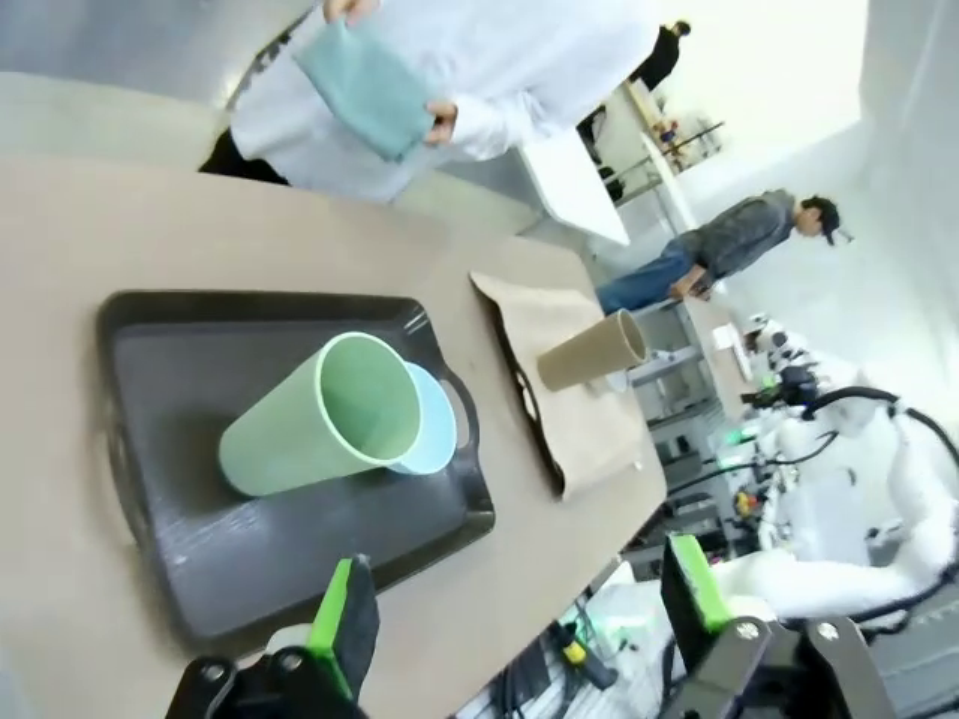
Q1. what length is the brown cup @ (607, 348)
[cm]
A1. Best guess, 17.4 cm.

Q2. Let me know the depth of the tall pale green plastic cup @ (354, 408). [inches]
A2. The tall pale green plastic cup @ (354, 408) sits about 15.5 in away.

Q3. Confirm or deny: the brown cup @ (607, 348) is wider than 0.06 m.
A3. Yes.

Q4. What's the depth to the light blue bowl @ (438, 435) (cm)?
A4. Maybe 53.8 cm.

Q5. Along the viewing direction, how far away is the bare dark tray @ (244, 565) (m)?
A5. Looks like 0.380 m.

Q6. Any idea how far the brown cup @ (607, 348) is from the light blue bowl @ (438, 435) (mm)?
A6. Around 344 mm.

